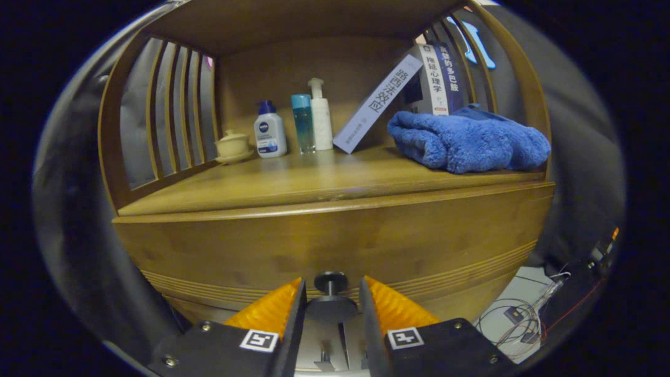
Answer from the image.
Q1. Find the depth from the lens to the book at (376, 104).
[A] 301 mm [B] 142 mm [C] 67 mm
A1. A

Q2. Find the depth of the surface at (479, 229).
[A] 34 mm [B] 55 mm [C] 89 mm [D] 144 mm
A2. D

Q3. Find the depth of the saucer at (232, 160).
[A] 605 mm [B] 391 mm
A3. B

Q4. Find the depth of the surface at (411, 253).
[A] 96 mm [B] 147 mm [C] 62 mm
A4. B

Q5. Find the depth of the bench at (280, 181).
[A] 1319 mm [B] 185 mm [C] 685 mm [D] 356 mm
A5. B

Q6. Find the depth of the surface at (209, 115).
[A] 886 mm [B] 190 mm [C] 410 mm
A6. C

